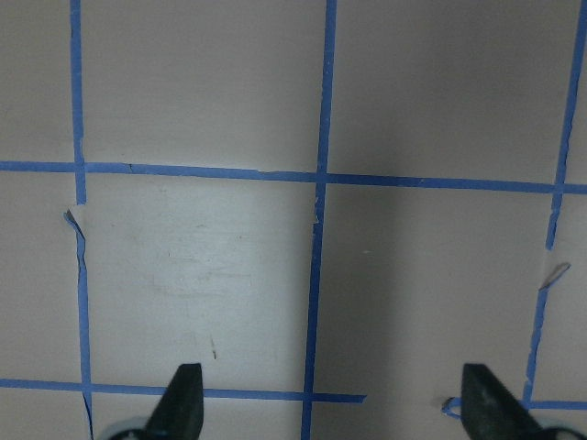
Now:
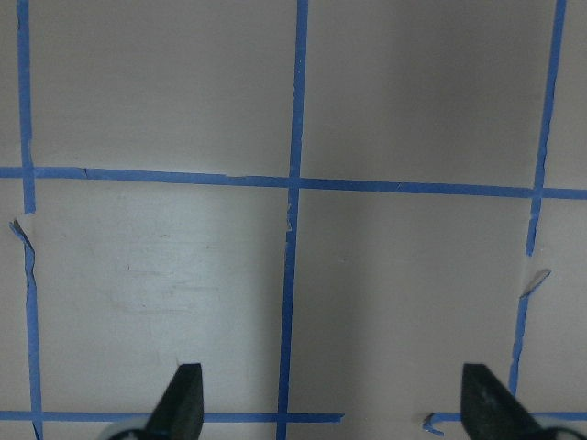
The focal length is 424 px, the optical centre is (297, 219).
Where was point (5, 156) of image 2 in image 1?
[59, 152]
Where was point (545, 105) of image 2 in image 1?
[568, 103]
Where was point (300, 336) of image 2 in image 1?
[325, 322]
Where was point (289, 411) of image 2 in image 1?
[314, 390]
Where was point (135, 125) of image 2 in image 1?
[175, 123]
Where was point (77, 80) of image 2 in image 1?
[123, 82]
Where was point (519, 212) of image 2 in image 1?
[540, 207]
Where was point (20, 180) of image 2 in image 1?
[73, 174]
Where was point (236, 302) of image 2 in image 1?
[266, 289]
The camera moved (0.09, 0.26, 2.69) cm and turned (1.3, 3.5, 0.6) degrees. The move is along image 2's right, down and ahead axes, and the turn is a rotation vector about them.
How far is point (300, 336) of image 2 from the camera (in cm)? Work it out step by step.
Same point in image 1: (325, 322)
Lens distortion: small
With the camera's turn undone = (325, 322) rotated by (-1.3, -3.5, -0.6) degrees = (300, 332)
Parallax in y = 332 - 336 = -4 px, too small to triangulate
Depth by eye ≈ 42.5 cm
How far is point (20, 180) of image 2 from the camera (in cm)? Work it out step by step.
Same point in image 1: (73, 174)
Lens distortion: small
With the camera's turn undone = (73, 174) rotated by (-1.3, -3.5, -0.6) degrees = (39, 185)
Parallax in x = 39 - 20 = 19 px
Pixels from centre = 39 - 297 = -258 px
Depth = (focal length × move right - pixels from centre × move ahead) / parallax = (424 × 0.09 - (-258) × 2.69) / 19 = (38.16 - (-694.02)) / 19 = 732.18 / 19 = 38.5 cm
